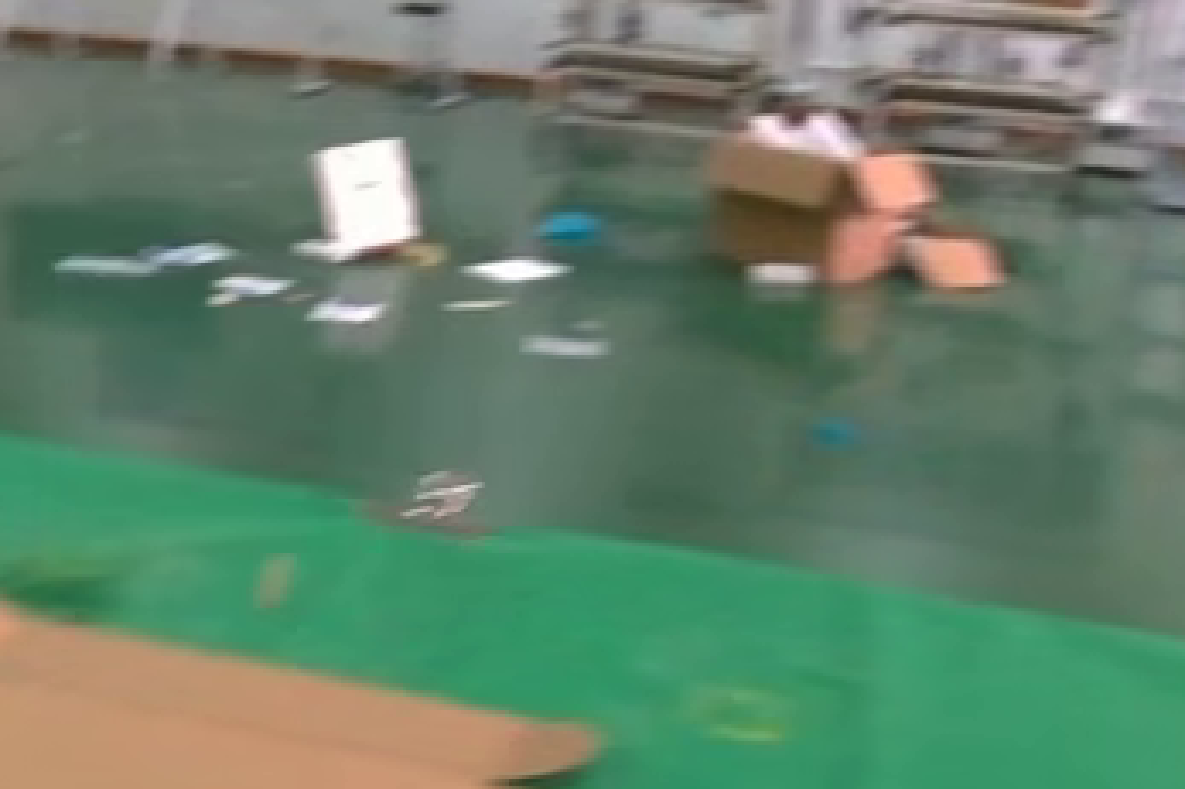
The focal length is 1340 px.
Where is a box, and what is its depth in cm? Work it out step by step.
Pixel: (824, 213)
Endpoints: (714, 202), (900, 222)
Apparent size = √((900 - 714)² + (222 - 202)²) = 187 px
True size ≈ 60.6 cm
Distance from the camera = focal length · true size / apparent size = 1340 · 60.6 / 187 = 434.2 cm
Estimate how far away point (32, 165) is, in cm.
505.2
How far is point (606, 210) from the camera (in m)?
4.927
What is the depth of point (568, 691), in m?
0.602
